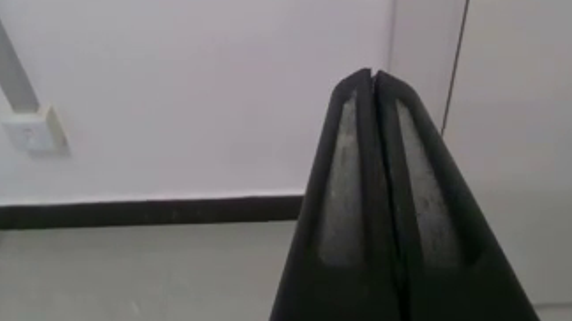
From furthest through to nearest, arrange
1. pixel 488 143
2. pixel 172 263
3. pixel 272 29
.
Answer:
pixel 172 263, pixel 272 29, pixel 488 143

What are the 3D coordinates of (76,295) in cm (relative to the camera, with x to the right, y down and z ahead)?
(-37.3, 23.9, 107.6)

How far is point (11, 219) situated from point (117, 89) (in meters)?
0.400

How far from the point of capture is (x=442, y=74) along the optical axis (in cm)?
53.4

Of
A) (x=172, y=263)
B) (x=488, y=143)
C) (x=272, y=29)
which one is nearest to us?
(x=488, y=143)

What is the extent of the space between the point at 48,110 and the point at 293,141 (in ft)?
1.306

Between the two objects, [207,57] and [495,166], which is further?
[207,57]

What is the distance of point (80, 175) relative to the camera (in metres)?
1.059

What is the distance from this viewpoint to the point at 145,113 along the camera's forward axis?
3.126 feet

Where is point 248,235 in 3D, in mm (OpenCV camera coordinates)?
(-73, 142, 1129)

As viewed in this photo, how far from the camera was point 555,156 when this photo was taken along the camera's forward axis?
2.043 feet

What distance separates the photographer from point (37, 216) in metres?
1.123

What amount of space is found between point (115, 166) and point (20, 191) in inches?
7.59

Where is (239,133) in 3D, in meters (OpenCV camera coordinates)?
(-0.079, -0.048, 0.985)

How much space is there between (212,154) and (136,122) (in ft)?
0.462

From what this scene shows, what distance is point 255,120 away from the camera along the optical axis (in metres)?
0.964

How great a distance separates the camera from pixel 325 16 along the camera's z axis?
815mm

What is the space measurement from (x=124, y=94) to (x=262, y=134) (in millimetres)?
232

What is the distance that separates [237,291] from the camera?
1065mm

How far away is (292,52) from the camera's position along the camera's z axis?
860 millimetres

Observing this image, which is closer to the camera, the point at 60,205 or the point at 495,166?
the point at 495,166

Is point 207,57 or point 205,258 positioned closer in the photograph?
point 207,57

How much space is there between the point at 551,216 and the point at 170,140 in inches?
24.13
